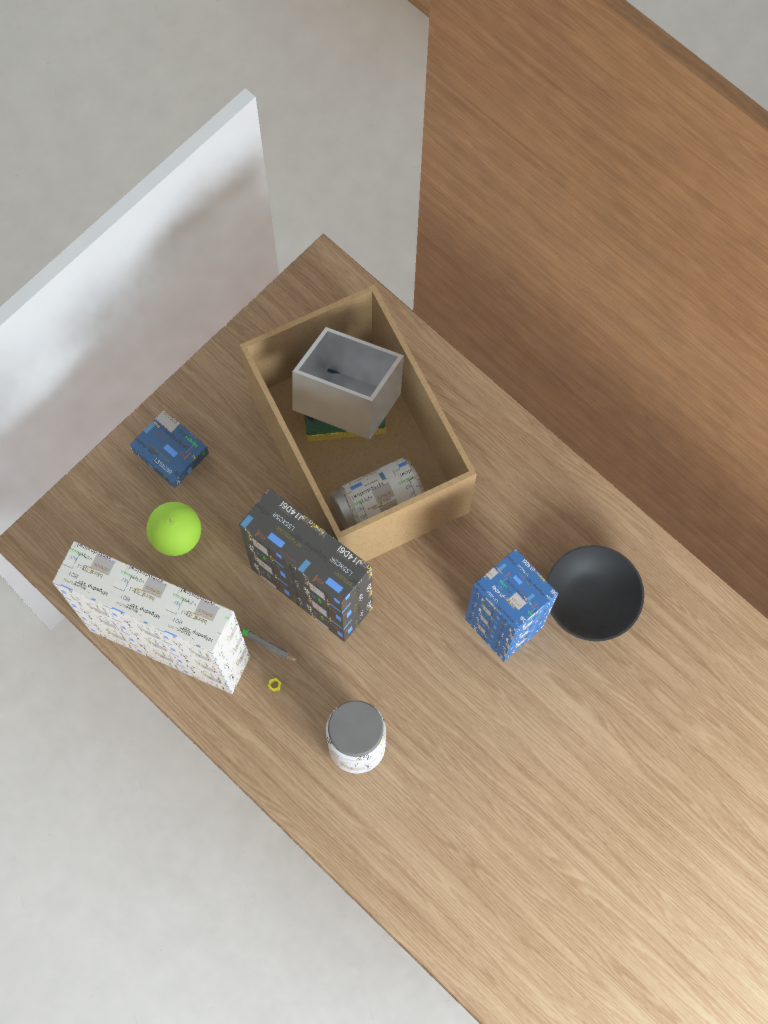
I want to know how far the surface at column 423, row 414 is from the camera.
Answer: 2.1m
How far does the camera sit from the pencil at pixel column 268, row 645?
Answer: 2.1m
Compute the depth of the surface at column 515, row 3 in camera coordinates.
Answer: 1.9m
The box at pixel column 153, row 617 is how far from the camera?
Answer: 1.9m
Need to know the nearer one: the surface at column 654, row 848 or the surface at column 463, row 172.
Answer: the surface at column 654, row 848
